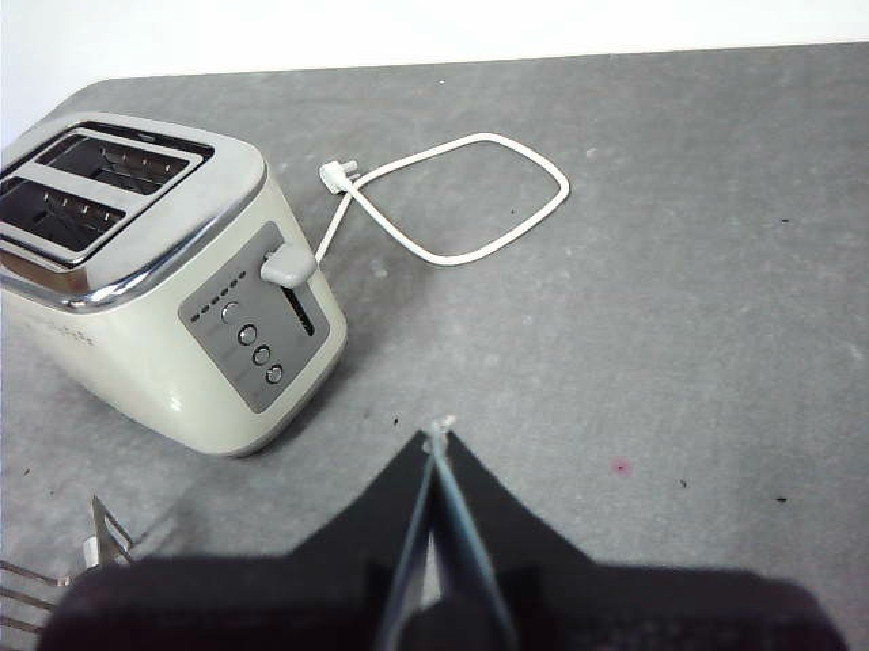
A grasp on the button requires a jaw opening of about 31 millimetres.
